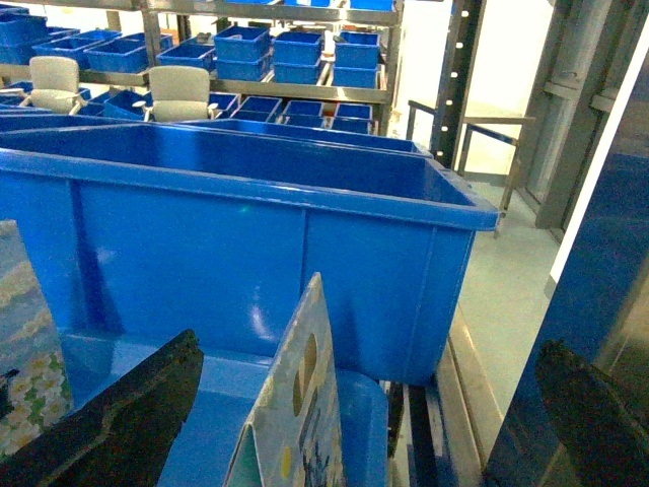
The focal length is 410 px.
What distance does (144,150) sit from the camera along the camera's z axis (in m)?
0.651

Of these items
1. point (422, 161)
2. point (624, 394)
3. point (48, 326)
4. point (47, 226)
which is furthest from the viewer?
point (422, 161)

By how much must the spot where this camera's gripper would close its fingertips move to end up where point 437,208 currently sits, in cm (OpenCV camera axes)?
(6.7, -5.4, 19.3)

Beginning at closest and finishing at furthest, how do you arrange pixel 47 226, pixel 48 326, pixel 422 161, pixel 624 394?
pixel 624 394, pixel 48 326, pixel 47 226, pixel 422 161

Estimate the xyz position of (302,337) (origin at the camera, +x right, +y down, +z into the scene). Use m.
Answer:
(-0.013, 0.039, 0.182)

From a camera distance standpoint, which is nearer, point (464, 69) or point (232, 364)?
point (232, 364)

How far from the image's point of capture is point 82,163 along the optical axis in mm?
308

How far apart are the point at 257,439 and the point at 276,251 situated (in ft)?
0.673

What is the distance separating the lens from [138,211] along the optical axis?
325mm

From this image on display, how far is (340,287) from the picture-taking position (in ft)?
1.084

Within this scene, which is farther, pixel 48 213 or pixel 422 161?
pixel 422 161

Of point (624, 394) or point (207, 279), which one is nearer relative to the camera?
point (624, 394)

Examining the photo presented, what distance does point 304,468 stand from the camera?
179 millimetres

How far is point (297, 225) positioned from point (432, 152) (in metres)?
0.533

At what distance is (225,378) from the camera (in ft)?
1.160

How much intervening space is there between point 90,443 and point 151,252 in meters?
0.297

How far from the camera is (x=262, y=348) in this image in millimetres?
361

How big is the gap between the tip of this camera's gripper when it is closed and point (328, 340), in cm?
13.4

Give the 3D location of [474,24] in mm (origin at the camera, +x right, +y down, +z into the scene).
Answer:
(232, -372, 665)

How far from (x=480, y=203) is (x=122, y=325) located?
32.9cm

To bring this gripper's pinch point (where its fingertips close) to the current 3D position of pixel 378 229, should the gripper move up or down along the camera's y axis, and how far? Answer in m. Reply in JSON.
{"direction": "up", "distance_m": 0.039}

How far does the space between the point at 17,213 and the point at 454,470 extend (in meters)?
0.397

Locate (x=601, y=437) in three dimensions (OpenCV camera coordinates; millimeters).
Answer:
(52, 36, 78)

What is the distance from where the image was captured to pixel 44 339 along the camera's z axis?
28.9cm

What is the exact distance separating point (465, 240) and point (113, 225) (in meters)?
0.282

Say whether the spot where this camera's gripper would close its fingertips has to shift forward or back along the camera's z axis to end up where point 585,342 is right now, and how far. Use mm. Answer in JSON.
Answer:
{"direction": "forward", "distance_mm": 67}

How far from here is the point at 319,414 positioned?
0.209 metres
